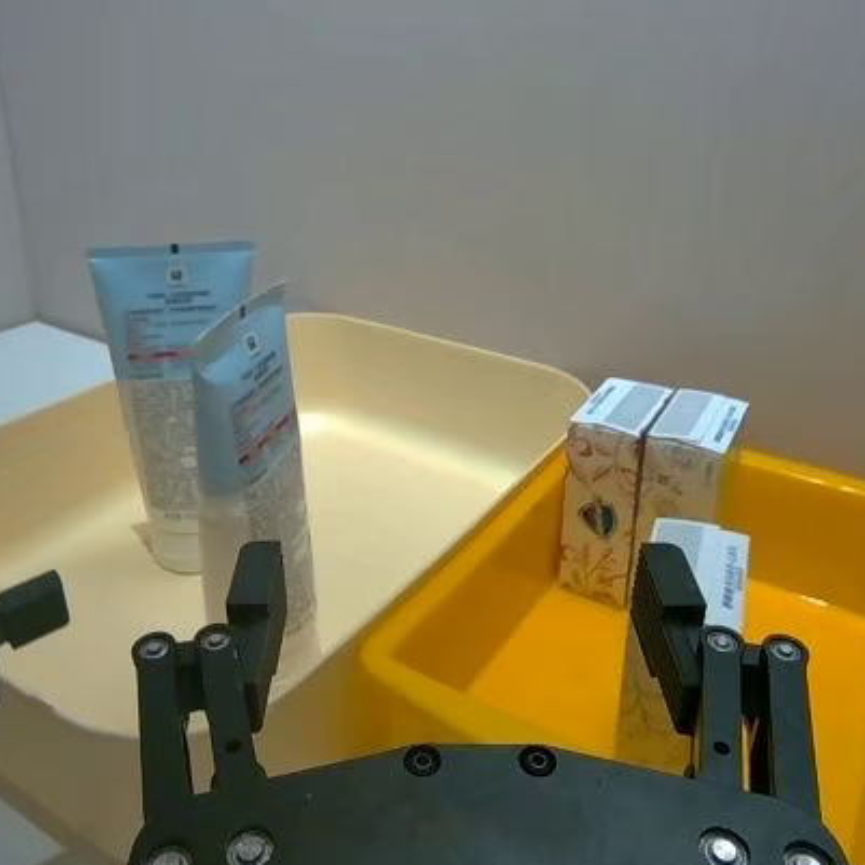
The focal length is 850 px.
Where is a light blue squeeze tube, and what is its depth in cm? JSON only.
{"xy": [162, 294], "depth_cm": 40.5}
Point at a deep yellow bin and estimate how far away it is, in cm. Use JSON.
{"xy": [488, 656], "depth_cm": 39.0}
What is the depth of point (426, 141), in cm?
51.7
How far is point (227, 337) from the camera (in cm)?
31.1
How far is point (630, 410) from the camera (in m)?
0.411
